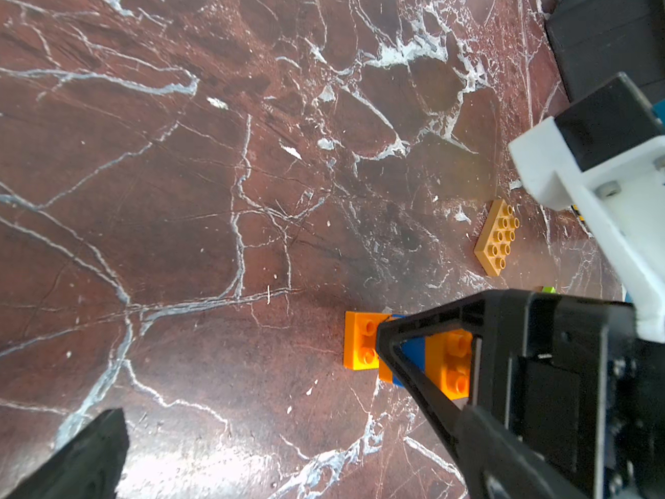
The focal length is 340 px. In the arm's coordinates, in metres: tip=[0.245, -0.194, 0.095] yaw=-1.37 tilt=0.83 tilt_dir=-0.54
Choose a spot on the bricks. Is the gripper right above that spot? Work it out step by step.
Bricks: at (362, 347)
Going straight down, the gripper lands at: (186, 360)
Error right in the picture ≈ 0.103 m
Error up in the picture ≈ -0.006 m, ignoring height (the point only appears above the landing spot because of the viewpoint)
Picture right, in the arm's axes = (cos(yaw), sin(yaw)) = (cos(-1.37), sin(-1.37)) = (0.199, -0.980)
Picture up, in the arm's axes = (-sin(yaw), cos(yaw)) = (0.980, 0.199)
Move = error right * picture right + error up * picture up = 0.103 * (0.199, -0.980) + (-0.006) * (0.980, 0.199) = (0.015, -0.102) m
New position = tip + move = (0.245, -0.194) + (0.015, -0.102) = (0.260, -0.296) m
Length of the move = sqrt(0.015^2 + (-0.102)^2) = 0.103 m
Lined up (within 0.02 m)? 0.103 >= 0.02, so no
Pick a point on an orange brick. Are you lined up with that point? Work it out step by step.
Orange brick: at (497, 237)
Going straight down, the gripper lands at: (186, 360)
Error right in the picture ≈ 0.273 m
Error up in the picture ≈ 0.064 m
Picture right, in the arm's axes = (cos(yaw), sin(yaw)) = (cos(-1.37), sin(-1.37)) = (0.199, -0.980)
Picture up, in the arm's axes = (-sin(yaw), cos(yaw)) = (0.980, 0.199)
Move = error right * picture right + error up * picture up = 0.273 * (0.199, -0.980) + 0.064 * (0.980, 0.199) = (0.117, -0.255) m
New position = tip + move = (0.245, -0.194) + (0.117, -0.255) = (0.362, -0.449) m
Length of the move = sqrt(0.117^2 + (-0.255)^2) = 0.281 m
Lined up (within 0.02 m)? 0.281 >= 0.02, so no
